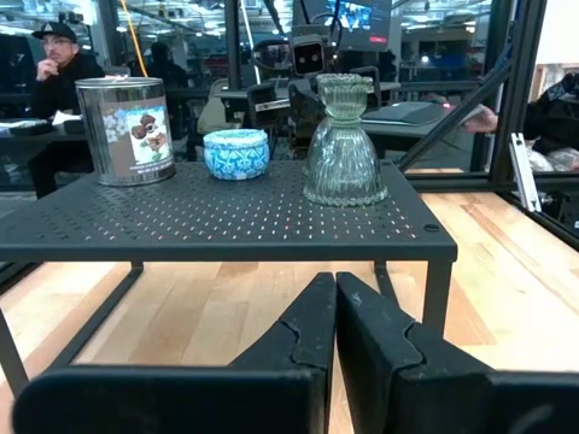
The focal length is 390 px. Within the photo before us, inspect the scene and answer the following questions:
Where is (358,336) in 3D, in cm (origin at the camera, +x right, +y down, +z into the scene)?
(1.4, 2.4, 7.6)

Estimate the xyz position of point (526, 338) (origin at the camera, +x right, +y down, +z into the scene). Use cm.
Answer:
(21.8, 11.2, 35.2)

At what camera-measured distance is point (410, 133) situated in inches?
40.19

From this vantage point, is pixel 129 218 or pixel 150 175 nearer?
pixel 129 218

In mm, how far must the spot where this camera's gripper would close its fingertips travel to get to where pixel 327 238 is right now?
135

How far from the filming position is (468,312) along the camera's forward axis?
1.285 ft

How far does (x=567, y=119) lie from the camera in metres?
0.846

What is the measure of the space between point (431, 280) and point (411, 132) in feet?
2.802

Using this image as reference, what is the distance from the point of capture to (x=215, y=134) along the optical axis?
1.257ft

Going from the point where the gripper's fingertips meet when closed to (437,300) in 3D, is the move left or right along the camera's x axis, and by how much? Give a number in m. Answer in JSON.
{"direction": "right", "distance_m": 0.083}

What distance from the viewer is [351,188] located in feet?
0.963

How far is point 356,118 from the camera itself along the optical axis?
1.006 feet

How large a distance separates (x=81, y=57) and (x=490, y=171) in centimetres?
242.4

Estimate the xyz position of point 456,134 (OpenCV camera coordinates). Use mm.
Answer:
(350, -173, 811)

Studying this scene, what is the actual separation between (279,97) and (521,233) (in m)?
0.407

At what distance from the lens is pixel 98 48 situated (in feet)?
10.055

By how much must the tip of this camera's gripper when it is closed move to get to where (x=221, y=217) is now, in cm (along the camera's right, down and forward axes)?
(-6.1, -2.0, 17.3)

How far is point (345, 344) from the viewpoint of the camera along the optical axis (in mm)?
87

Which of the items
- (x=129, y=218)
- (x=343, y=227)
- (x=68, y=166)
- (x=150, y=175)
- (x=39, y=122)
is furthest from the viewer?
(x=68, y=166)

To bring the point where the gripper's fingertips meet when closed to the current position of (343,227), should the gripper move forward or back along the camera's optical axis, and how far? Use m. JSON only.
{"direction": "forward", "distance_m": 0.149}

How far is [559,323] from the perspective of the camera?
37.1 centimetres

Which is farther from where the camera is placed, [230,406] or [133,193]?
[133,193]

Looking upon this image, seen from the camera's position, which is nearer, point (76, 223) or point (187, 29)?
point (76, 223)

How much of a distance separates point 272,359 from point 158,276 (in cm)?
45.4

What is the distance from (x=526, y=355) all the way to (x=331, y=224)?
8.76 inches

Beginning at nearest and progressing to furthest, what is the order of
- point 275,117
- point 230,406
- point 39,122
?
1. point 230,406
2. point 275,117
3. point 39,122
